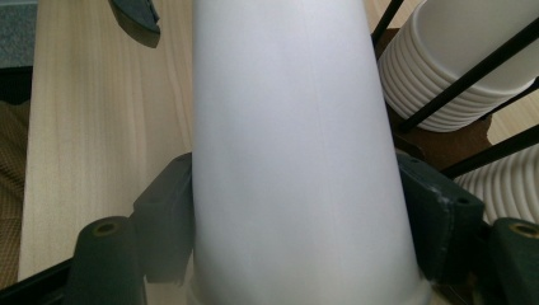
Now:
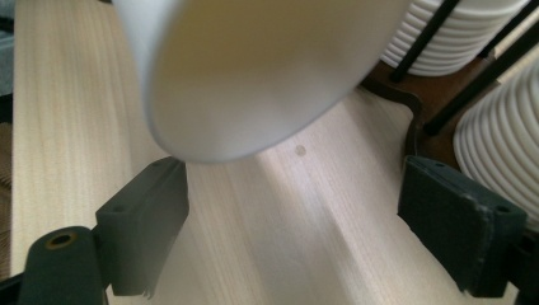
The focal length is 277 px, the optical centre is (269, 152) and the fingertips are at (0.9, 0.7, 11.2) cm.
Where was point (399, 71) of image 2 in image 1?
[409, 124]
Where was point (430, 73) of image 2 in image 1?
[435, 129]
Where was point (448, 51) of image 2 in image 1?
[455, 115]
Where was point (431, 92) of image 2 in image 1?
[433, 146]
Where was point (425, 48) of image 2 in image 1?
[438, 110]
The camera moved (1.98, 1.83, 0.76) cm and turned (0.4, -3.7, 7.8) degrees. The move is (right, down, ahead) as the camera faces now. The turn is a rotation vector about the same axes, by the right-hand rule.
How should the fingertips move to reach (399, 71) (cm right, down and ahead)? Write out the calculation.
In image 1: (409, 124)
Lens distortion: small
Without the rotation = (409, 124) rotated by (-0.4, 3.7, -7.8) degrees = (427, 104)
Parallax in y = 104 − 71 = 33 px
Pixels from centre = 104 − 152 = -48 px
Depth = (focal length × move down − pixels from centre × move ahead) / parallax = (277 × 1.83 − (-48) × 0.76) / 33 = (506.91 − (-36.48)) / 33 = 543.39 / 33 = 16.5 cm
Right of the camera = (x − centre x) × depth / focal length = (399 − 269) × 16.5 / 277 = 7.7 cm
Down from the camera = (y − centre y) × depth / focal length = (71 − 152) × 16.5 / 277 = -4.8 cm
From the fingertips = (right, down, depth) − fingertips = (7.7, -4.8, 16.5) − (0.9, 0.7, 11.2) = (6.8, -5.5, 5.3) cm
If I closed now, would that point be between the fingertips? no
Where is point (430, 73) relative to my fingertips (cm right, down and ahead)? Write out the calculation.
In image 1: (435, 129)
Lens distortion: small
Without the rotation = (435, 129) rotated by (-0.4, 3.7, -7.8) degrees = (455, 106)
Parallax in y = 106 − 73 = 33 px
Pixels from centre = 106 − 152 = -46 px
Depth = (focal length × move down − pixels from centre × move ahead) / parallax = (277 × 1.83 − (-46) × 0.76) / 33 = (506.91 − (-34.96)) / 33 = 541.87 / 33 = 16.4 cm
Right of the camera = (x − centre x) × depth / focal length = (430 − 269) × 16.4 / 277 = 9.5 cm
Down from the camera = (y − centre y) × depth / focal length = (73 − 152) × 16.4 / 277 = -4.7 cm
From the fingertips = (right, down, depth) − fingertips = (9.5, -4.7, 16.4) − (0.9, 0.7, 11.2) = (8.6, -5.4, 5.2) cm
If I closed now, would that point be between the fingertips? no
